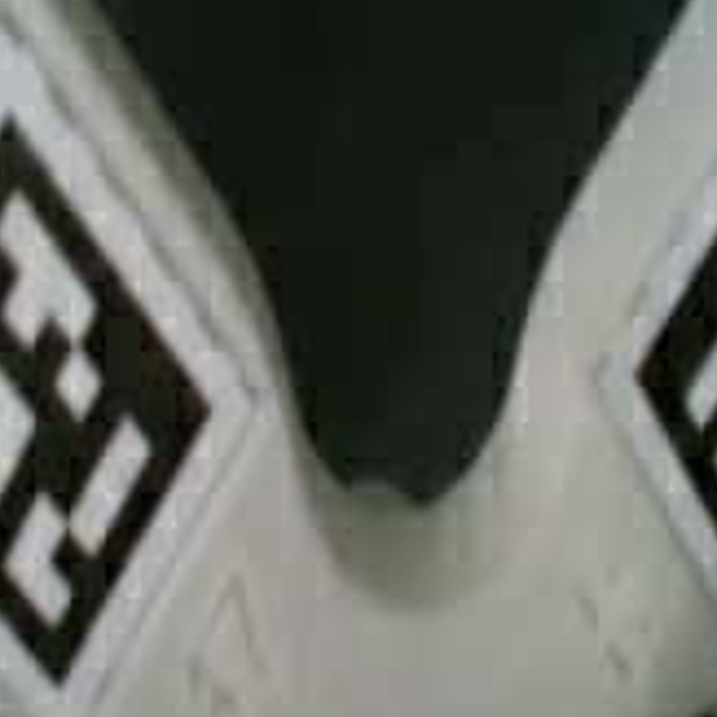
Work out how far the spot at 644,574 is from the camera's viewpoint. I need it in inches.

approx. 2.6 in

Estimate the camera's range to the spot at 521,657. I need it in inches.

approx. 2.6 in

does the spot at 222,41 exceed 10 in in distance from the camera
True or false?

false

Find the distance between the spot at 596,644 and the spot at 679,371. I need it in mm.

approx. 17 mm

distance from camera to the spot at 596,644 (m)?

approx. 0.067 m

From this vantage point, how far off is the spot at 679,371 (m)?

approx. 0.062 m

